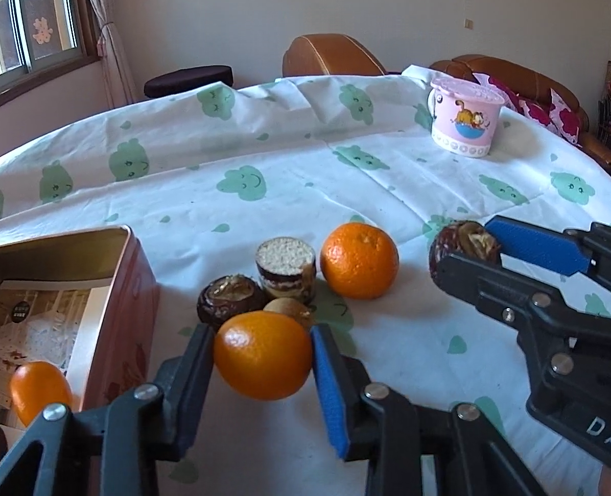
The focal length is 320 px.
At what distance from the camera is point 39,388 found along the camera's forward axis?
91 millimetres

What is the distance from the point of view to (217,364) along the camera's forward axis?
4.24 inches

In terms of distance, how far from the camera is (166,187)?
10.66 inches

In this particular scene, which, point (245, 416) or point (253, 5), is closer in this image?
point (245, 416)

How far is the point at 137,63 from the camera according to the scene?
182.1 centimetres

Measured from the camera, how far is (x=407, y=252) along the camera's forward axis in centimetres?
20.9

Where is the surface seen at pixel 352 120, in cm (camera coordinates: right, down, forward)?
(6.2, -15.8, 36.4)

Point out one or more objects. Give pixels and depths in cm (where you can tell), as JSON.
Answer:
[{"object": "small tan round fruit", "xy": [289, 308]}, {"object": "rectangular pink tin", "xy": [127, 313], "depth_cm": 12.7}, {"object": "paper sheet", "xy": [38, 328], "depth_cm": 14.2}]

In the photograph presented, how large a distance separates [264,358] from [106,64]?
2.342 m

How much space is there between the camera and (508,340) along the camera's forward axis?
15.6 cm

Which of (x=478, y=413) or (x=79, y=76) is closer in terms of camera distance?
(x=478, y=413)

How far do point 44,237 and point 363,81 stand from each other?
1.358ft

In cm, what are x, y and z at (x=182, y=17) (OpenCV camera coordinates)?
(-82.3, -170.7, 169.5)

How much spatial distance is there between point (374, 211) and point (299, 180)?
0.253 ft

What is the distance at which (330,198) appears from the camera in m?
0.255

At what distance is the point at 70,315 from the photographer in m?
0.154

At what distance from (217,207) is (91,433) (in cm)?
20.7

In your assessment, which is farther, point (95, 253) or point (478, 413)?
point (95, 253)
